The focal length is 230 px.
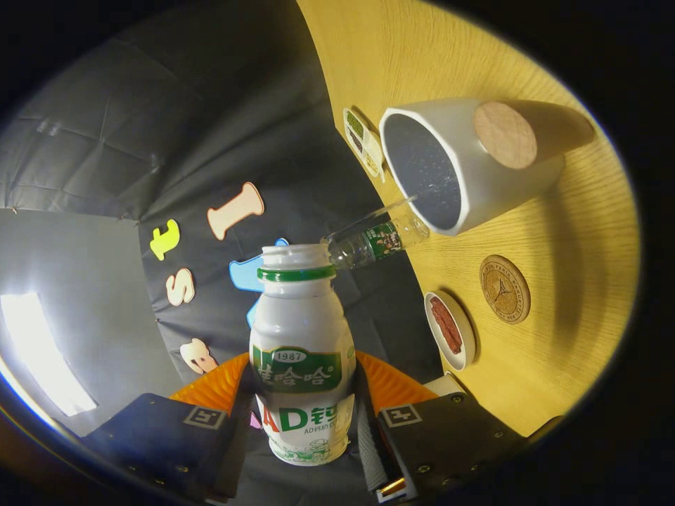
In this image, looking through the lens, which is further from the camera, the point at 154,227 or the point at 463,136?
the point at 154,227

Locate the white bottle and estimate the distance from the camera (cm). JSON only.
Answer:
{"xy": [301, 351], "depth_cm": 9.0}

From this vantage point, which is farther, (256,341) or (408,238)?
(408,238)

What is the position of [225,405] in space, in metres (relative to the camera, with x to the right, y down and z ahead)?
(-0.043, 0.072, 0.066)

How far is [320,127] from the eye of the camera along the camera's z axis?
0.828m

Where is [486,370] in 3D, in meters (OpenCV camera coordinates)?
(0.284, 0.235, 0.301)

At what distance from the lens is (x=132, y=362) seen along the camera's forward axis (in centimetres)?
82.7

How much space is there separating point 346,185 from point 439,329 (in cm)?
63.8

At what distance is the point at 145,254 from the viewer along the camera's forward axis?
1002 mm

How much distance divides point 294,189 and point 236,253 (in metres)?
0.385

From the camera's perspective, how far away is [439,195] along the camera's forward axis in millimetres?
139

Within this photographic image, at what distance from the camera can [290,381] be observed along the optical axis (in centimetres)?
8.8

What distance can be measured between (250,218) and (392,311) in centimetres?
68.5

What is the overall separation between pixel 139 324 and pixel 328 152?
58.35 inches

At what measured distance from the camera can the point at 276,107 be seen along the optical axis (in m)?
0.692

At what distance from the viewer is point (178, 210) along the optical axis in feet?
3.137

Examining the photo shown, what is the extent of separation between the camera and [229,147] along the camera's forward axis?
0.801 metres

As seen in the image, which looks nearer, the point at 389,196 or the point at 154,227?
the point at 389,196
